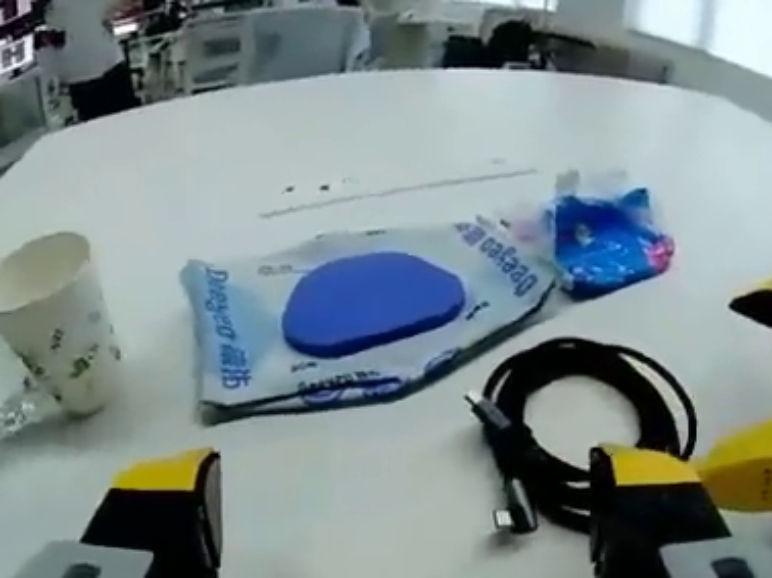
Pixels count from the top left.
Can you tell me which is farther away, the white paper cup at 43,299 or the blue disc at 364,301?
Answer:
The blue disc sits farther back.
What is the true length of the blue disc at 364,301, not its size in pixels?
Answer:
Maybe 4.3 inches.
